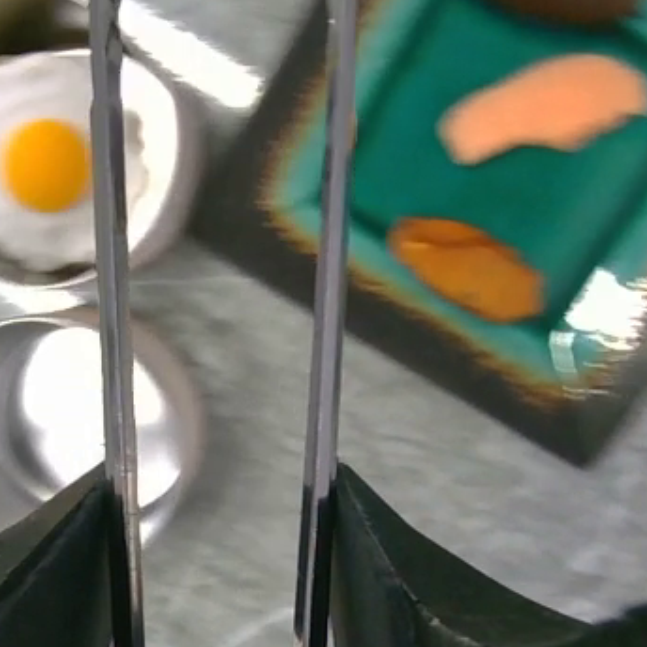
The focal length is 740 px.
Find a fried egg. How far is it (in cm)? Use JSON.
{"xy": [2, 149], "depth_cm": 29.8}
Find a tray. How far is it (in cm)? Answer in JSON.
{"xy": [634, 224], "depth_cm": 31.1}
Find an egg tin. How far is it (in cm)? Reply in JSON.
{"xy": [2, 21], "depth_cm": 29.0}
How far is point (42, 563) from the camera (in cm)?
9.2
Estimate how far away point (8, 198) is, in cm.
30.9
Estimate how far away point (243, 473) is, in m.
0.368
